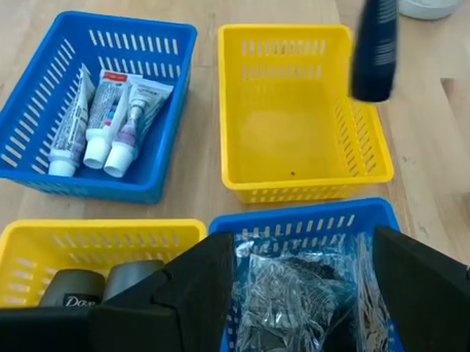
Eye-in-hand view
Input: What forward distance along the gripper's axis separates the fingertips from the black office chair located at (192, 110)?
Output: Black office chair not found.
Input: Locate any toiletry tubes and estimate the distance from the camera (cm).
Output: (104, 108), 27.3 cm
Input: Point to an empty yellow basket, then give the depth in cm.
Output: (292, 113), 30.9 cm
